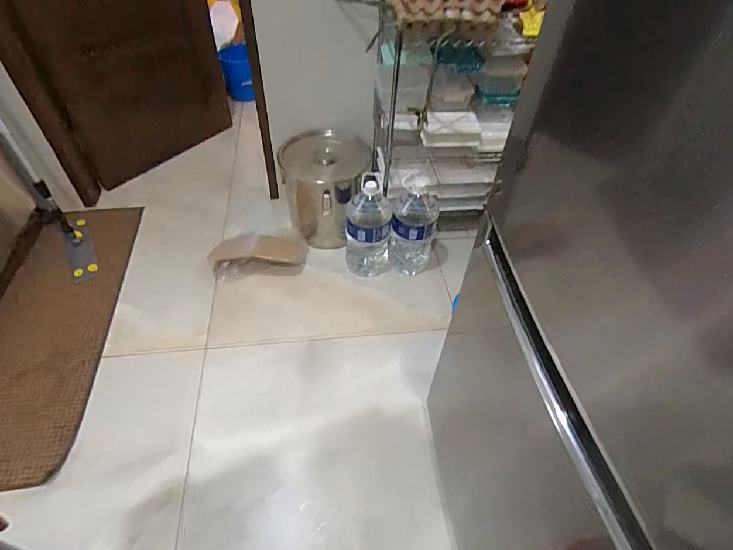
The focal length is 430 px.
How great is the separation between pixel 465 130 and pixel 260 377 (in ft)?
3.596

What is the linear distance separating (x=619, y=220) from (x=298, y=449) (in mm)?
1153

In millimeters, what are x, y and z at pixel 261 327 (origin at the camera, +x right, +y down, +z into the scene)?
(-372, 188, 1508)

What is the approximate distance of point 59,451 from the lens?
1.272 metres

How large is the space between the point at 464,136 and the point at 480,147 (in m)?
0.087

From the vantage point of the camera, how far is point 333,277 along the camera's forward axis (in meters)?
1.657

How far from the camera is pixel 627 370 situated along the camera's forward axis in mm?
1334

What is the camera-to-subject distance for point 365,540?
1.082 meters

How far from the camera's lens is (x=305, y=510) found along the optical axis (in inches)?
45.13

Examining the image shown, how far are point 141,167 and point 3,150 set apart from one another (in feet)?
1.693

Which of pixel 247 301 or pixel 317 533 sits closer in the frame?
pixel 317 533

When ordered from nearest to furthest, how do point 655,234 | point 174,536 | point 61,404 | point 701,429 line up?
point 701,429 < point 174,536 < point 655,234 < point 61,404

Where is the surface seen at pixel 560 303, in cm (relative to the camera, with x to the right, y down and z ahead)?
(62.7, 9.2, 137.6)

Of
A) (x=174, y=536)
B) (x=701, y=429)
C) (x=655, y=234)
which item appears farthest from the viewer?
(x=655, y=234)

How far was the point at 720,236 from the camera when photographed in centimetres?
117.4

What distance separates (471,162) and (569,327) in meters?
0.685

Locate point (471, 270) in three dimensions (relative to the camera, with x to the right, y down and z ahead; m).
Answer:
(0.358, -0.015, 1.461)

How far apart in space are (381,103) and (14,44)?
1285 millimetres

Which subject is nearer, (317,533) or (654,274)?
(317,533)

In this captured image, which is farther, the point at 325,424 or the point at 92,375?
the point at 92,375

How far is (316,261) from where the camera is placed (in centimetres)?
170.2

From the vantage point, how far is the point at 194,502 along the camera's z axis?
3.804ft

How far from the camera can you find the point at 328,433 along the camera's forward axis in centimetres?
127.2
